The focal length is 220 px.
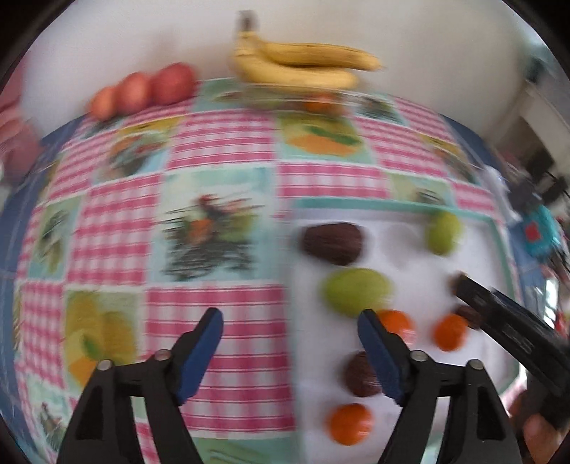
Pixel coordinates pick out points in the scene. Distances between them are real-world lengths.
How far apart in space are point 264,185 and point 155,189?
118 millimetres

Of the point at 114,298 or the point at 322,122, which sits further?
the point at 322,122

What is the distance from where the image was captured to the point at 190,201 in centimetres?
20.2

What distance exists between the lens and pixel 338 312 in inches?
6.49

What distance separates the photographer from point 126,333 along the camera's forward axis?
0.14 m

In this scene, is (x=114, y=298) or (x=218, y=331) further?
(x=114, y=298)

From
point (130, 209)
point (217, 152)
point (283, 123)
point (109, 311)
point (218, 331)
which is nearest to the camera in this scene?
point (218, 331)

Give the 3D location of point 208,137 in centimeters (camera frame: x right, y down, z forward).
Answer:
(-9.3, -11.7, 23.9)

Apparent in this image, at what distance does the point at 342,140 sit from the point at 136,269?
0.27 metres

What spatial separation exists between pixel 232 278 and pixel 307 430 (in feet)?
0.46

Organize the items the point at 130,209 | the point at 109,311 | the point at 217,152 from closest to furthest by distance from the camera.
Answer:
1. the point at 109,311
2. the point at 130,209
3. the point at 217,152

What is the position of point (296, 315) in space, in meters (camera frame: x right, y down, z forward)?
(0.009, 0.065, 0.161)

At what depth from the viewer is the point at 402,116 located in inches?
12.91

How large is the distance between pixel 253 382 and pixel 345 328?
0.278 ft

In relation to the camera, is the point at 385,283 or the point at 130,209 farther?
the point at 130,209

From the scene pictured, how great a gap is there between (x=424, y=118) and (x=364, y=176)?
0.29 m

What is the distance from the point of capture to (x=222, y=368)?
0.14 metres

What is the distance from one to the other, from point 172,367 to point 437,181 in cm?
33.5

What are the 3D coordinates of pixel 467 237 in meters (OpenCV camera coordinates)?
(0.241, 0.001, 0.216)

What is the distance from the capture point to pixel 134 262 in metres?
0.17

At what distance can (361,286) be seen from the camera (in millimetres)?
142

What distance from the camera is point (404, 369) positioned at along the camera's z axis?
59mm

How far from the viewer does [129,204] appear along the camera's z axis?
0.20 metres
